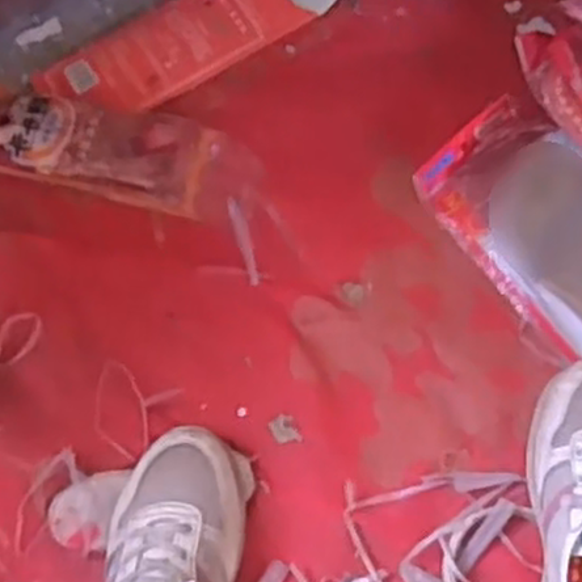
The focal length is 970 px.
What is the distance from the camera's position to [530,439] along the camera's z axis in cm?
71.2

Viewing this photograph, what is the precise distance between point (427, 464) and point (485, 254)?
18.3 cm

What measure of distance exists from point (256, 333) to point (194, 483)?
13.7 centimetres

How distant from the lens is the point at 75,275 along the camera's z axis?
0.805 metres

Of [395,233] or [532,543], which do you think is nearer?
[532,543]

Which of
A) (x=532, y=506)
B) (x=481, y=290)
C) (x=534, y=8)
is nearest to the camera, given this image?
(x=532, y=506)

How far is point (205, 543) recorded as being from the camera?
2.186 ft

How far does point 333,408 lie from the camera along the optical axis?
29.53 inches

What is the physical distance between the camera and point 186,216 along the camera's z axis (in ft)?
2.667

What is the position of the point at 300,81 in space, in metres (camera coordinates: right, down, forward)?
(0.009, -0.185, 0.860)

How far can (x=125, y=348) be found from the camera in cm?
78.0

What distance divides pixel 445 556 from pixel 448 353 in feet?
0.503

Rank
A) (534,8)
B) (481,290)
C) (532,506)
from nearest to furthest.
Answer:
1. (532,506)
2. (481,290)
3. (534,8)

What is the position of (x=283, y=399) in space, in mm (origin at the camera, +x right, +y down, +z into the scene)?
(-5, 84, 756)

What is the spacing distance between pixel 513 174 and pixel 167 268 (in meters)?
0.294

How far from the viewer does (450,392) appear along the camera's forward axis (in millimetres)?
741

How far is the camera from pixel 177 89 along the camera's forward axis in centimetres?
84.9

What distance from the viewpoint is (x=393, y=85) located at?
0.859 m

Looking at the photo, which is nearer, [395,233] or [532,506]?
[532,506]

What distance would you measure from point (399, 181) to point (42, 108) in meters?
0.311

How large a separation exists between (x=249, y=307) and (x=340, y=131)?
17.7 centimetres

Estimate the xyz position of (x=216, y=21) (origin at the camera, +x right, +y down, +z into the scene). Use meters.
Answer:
(-0.068, -0.247, 0.892)

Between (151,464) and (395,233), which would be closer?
(151,464)
